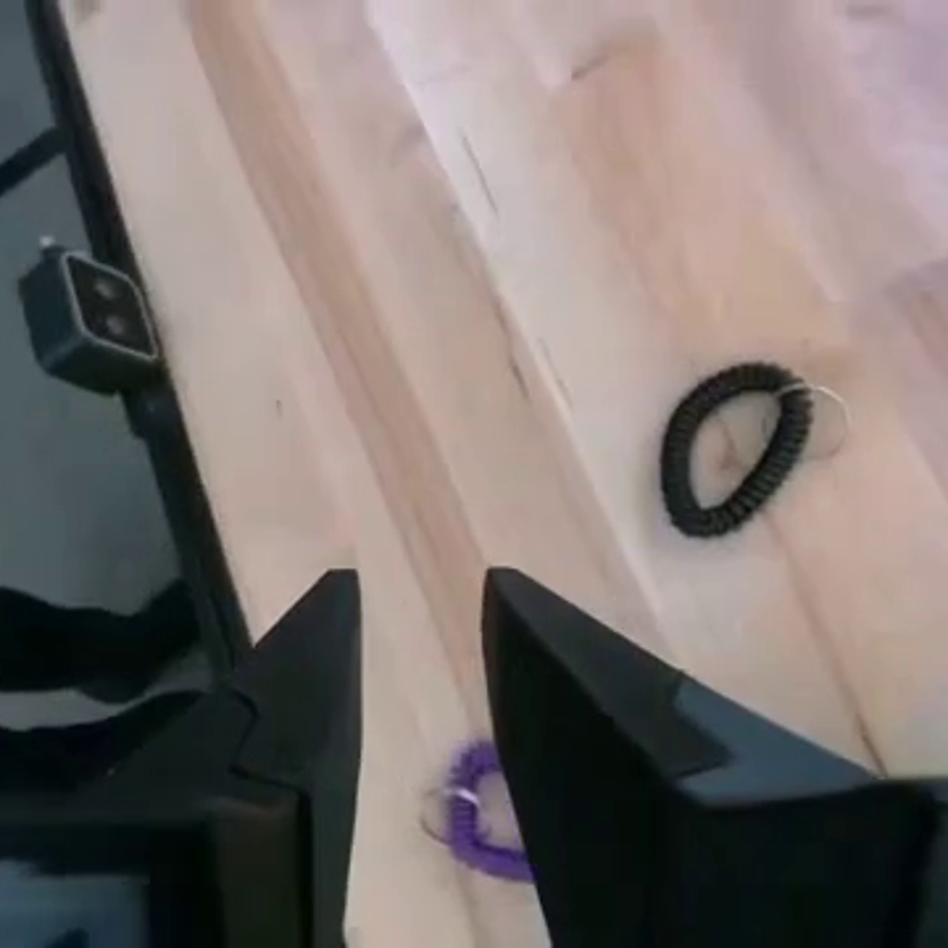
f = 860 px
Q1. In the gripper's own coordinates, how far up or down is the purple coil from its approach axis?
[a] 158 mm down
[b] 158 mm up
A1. [a]

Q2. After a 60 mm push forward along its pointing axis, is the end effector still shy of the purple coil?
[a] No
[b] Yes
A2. [b]

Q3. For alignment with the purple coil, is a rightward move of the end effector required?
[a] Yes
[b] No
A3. [a]

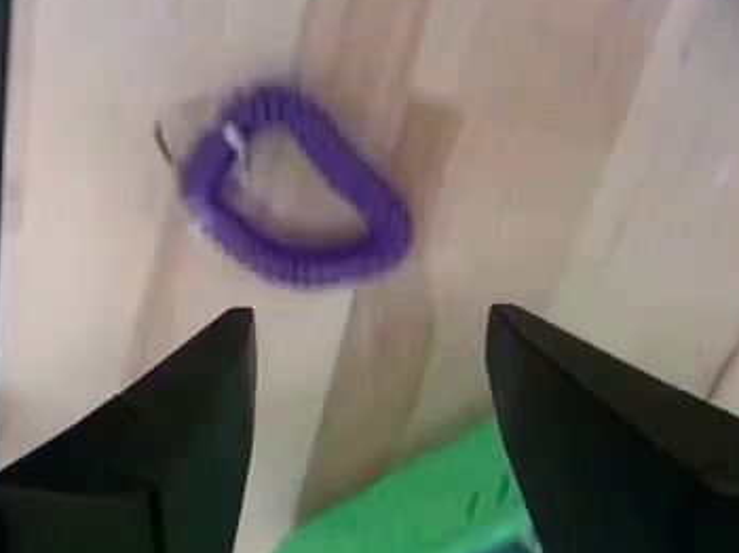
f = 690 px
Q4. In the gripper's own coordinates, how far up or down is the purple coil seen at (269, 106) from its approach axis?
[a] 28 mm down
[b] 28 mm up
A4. [b]

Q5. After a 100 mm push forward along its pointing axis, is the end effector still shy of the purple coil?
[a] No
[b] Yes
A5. [a]

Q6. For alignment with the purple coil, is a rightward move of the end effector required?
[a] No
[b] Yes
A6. [a]

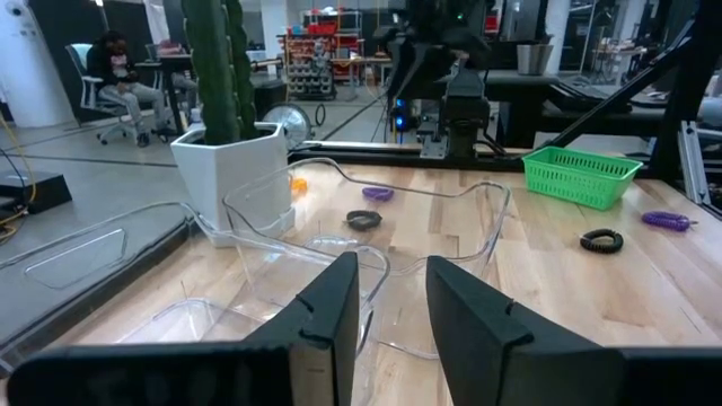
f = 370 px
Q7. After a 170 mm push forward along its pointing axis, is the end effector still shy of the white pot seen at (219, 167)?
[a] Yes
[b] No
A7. [a]

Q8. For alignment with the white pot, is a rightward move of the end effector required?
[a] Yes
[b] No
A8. [b]

